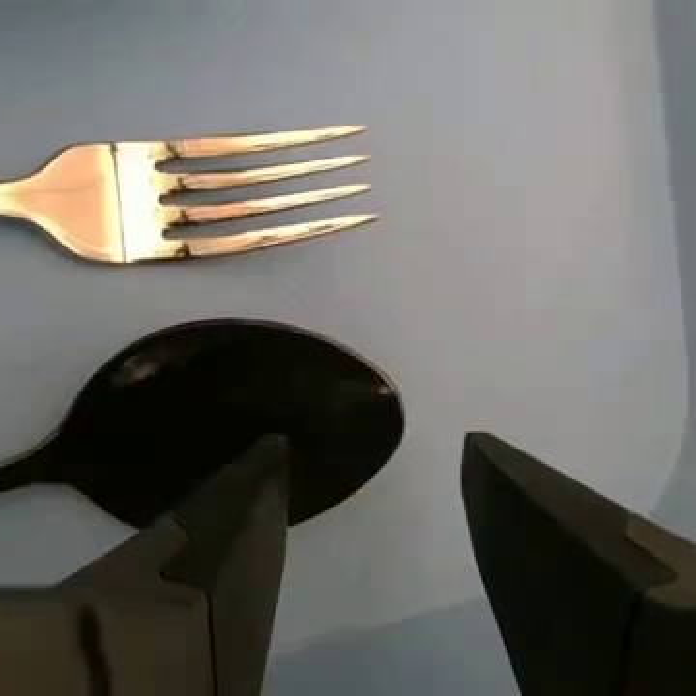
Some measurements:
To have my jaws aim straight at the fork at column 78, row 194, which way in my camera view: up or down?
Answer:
Up
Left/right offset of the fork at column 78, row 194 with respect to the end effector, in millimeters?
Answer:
Left: 49mm
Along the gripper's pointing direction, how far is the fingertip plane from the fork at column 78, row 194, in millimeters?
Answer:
10mm
